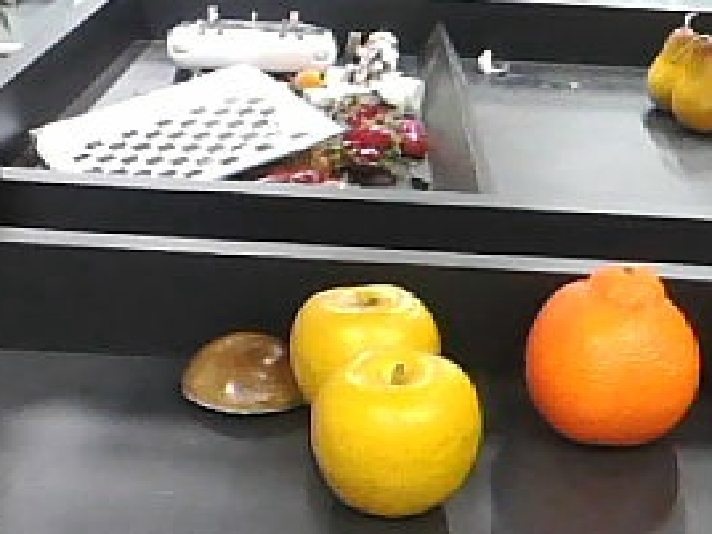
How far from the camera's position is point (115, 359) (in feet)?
2.612

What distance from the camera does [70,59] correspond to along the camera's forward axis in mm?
1301

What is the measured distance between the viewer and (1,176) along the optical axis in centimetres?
88.6

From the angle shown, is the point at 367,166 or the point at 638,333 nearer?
the point at 638,333

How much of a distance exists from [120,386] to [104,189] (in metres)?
0.174

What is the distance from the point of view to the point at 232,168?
1.057 metres

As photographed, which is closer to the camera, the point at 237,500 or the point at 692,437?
the point at 237,500

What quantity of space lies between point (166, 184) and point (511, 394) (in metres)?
0.284

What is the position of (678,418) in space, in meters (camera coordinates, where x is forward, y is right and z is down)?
(0.700, 0.175, 0.083)

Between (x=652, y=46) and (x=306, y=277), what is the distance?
2.863 feet

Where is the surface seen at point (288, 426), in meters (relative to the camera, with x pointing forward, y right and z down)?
(0.727, -0.038, 0.089)

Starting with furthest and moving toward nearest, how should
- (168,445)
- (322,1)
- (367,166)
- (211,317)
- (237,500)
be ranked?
(322,1), (367,166), (211,317), (168,445), (237,500)

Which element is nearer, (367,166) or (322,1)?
(367,166)

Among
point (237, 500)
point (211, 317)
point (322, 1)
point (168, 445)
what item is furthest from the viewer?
point (322, 1)

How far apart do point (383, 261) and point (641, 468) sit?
7.60 inches

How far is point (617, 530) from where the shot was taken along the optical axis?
63.8 centimetres

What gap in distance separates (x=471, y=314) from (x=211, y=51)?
0.666 meters

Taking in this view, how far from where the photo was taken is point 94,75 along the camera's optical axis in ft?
4.494

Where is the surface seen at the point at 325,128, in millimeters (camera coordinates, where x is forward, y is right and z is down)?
(1097, -25, -113)

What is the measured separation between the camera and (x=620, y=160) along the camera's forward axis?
119.3cm

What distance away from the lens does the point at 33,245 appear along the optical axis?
2.571ft

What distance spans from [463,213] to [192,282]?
0.198 metres

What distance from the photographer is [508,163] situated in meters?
1.182
